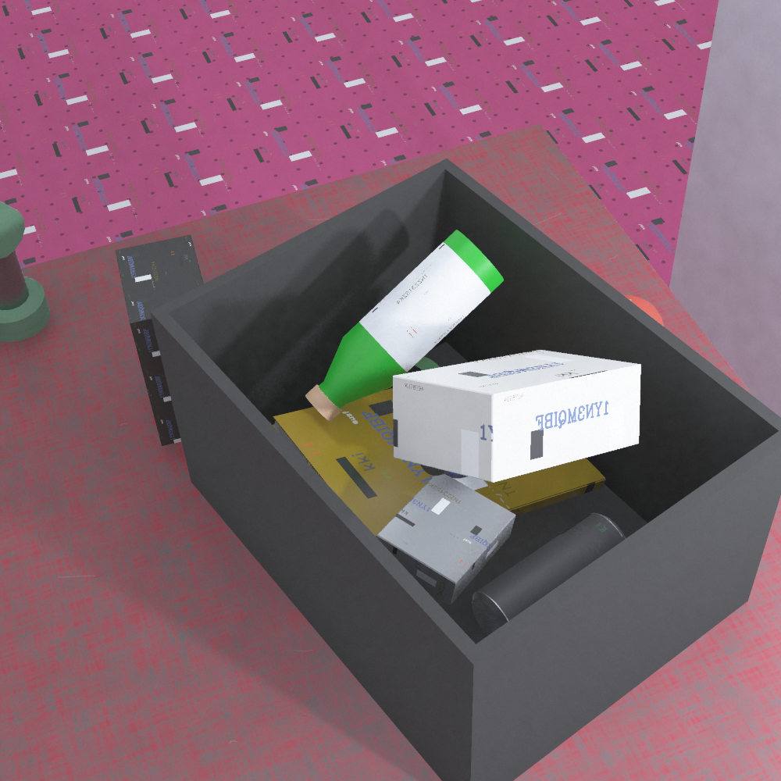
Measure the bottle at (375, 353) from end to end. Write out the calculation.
True size ≈ 18.1 cm
Endpoints: (317, 409), (481, 253)
Size in the image = √((481 − 317)² + (409 − 253)²) = 226 px
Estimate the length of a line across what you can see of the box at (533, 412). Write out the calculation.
True size ≈ 18.6 cm
Endpoints: (393, 437), (639, 394)
Size in the image = √((639 − 393)² + (437 − 394)²) = 250 px
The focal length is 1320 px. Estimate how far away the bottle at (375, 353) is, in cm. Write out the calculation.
Distance = focal length × true size / size in the image = 1320 × 18.1 / 226 = 105.7 cm
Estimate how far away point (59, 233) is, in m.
2.436
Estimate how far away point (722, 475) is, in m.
0.911
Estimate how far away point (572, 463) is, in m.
1.117
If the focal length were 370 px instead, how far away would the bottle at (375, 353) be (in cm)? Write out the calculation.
Distance = focal length × true size / size in the image = 370 × 18.1 / 226 = 29.6 cm
